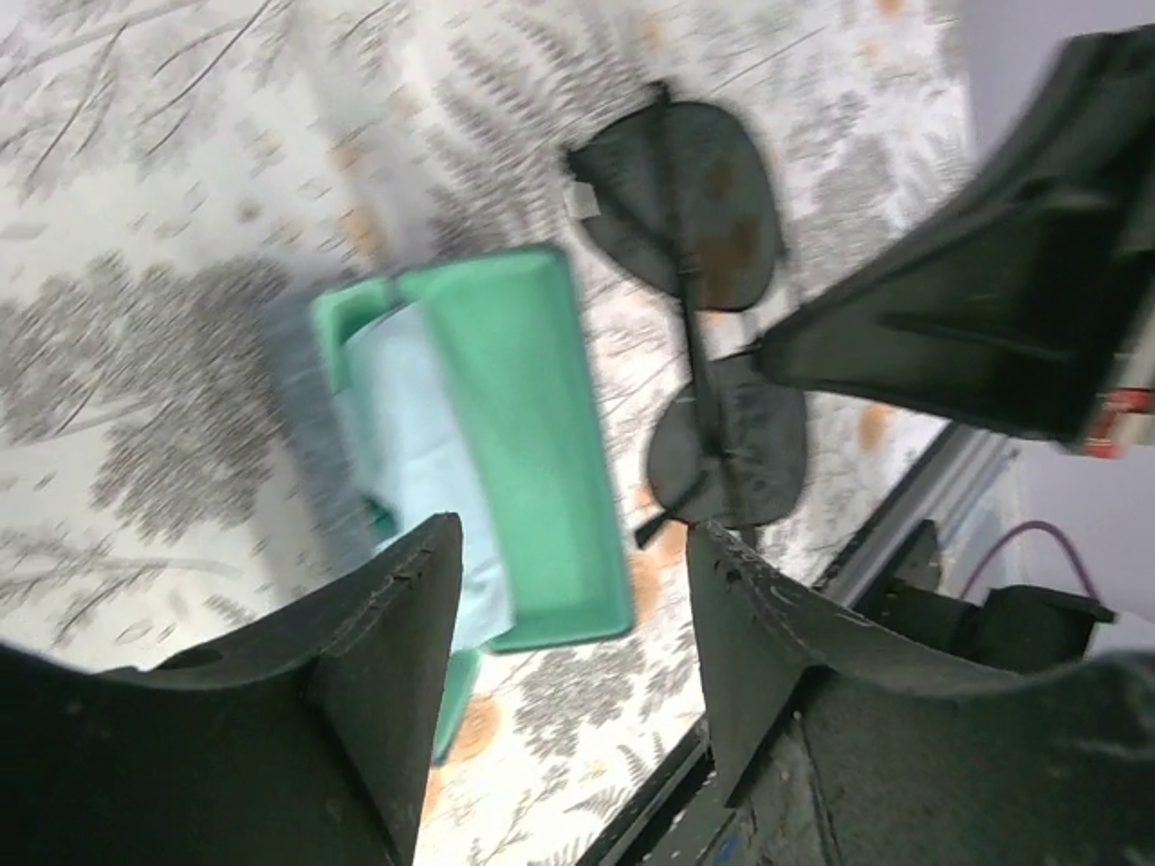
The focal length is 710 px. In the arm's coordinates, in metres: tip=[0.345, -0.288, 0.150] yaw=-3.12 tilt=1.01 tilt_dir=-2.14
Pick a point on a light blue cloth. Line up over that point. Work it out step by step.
Light blue cloth: pixel (415, 468)
Going straight down, the gripper lands at: (371, 479)
Offset right in the image ≈ 0.028 m
Offset up in the image ≈ -0.002 m
Image right, in the arm's axes = (cos(yaw), sin(yaw)) = (cos(-3.12), sin(-3.12)) = (-1.000, -0.022)
Image up, in the arm's axes = (-sin(yaw), cos(yaw)) = (0.022, -1.000)
Move = offset right × image right + offset up × image up = 0.028 × (-1.000, -0.022) + (-0.002) × (0.022, -1.000) = (-0.028, 0.001) m
Target = tip + move = (0.345, -0.288) + (-0.028, 0.001) = (0.317, -0.287) m
Length of the move = √((-0.028)² + 0.001²) = 0.028 m
Lined up before moving (within 0.02 m)? 0.028 ≥ 0.02, so no
